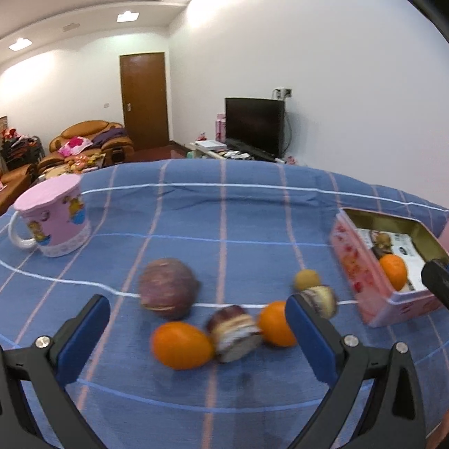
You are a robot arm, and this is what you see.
Loading items starting from the right side of the image, is the pink cartoon mug loaded after or before the purple fruit at (169, 286)?
After.
A horizontal line sweeps down the photo from the top edge. Which of the pink cartoon mug or the purple fruit at (169, 286) does it touch first?
The pink cartoon mug.
If the purple fruit at (169, 286) were stacked directly on top of the pink cartoon mug, which way would the purple fruit at (169, 286) have to shift sideways in the image: right or left?
Left.
